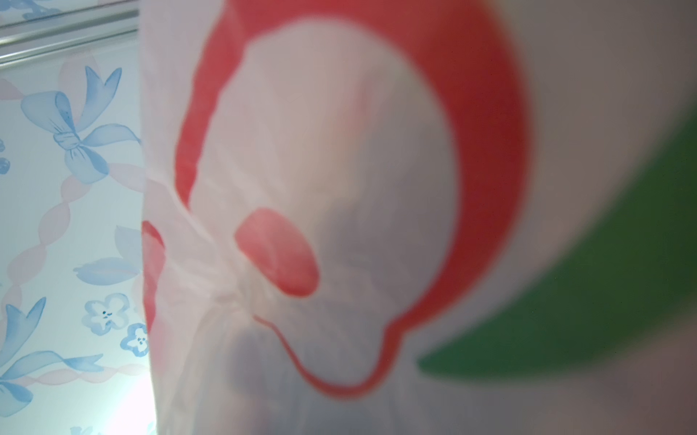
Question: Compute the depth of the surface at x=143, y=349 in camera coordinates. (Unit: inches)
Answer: 18.7

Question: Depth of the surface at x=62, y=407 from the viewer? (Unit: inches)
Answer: 17.3

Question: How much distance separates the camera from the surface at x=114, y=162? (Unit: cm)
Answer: 42.9

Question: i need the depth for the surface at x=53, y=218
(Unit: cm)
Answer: 40.9

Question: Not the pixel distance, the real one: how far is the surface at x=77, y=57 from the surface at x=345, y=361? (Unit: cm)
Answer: 58.2

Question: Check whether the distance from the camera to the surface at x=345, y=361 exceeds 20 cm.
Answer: No

